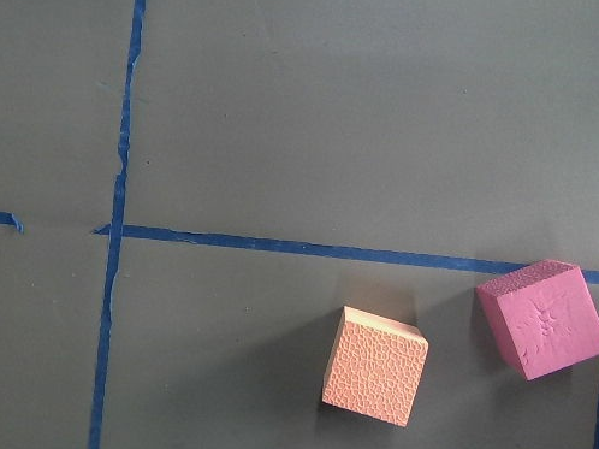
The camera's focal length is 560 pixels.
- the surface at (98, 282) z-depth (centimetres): 45.8
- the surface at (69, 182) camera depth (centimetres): 45.9
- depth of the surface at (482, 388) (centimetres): 43.8
